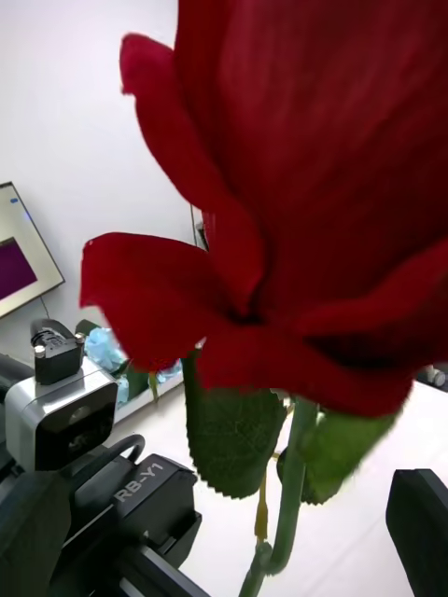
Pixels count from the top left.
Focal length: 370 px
depth of the surface at 399,430
50.7 cm
Report the depth value at the surface at 28,559.
8.0 cm
Compute the norm of the vector from the surface at 15,263 to the surface at 28,559.
229.7 cm
Work out how far the surface at 32,242 is from the camera's viewpoint.
216.6 cm
So how far is the surface at 131,506 from the surface at 32,242?
230.1 cm
Work out which of the surface at 15,263 and the surface at 131,506 is closer to the camera.
the surface at 131,506
